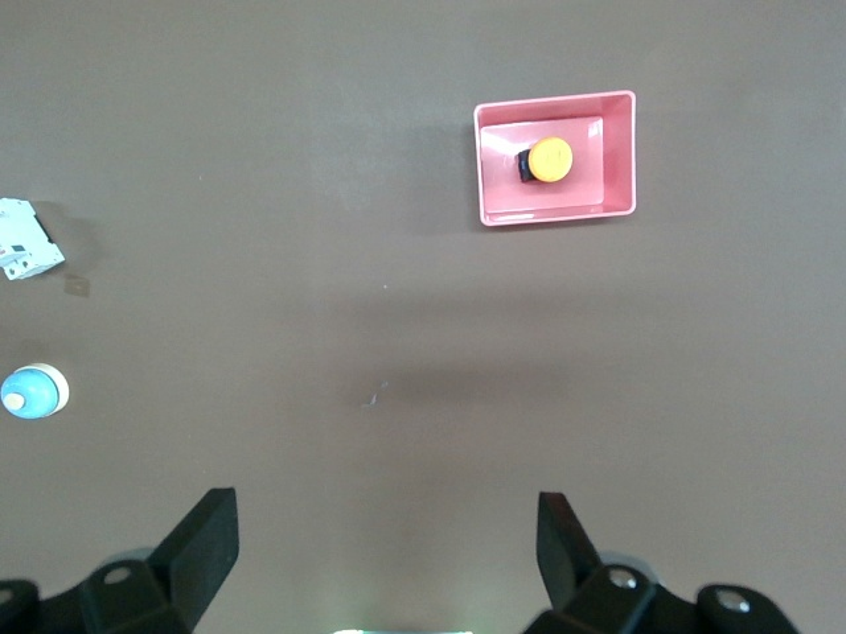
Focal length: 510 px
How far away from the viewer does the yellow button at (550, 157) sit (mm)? 453 millimetres
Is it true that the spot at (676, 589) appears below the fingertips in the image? yes
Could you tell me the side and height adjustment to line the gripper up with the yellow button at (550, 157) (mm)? 124 millimetres right; 168 millimetres up
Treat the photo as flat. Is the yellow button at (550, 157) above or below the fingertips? above
